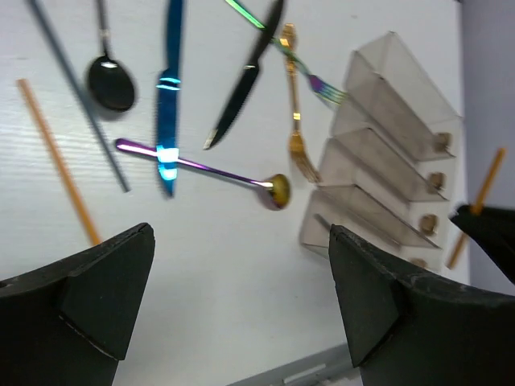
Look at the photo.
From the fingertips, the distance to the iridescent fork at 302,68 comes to 0.321 meters.
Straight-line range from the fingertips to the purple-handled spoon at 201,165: 0.175 meters.
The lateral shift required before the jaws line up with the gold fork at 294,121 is 0.058 meters right.
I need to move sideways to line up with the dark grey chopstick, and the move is 0.132 meters left.
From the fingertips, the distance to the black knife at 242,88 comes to 0.239 meters.
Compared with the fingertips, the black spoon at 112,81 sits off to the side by 0.110 meters left.
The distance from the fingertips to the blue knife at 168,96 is 0.196 meters.
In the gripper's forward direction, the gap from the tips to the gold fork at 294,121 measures 0.241 meters.
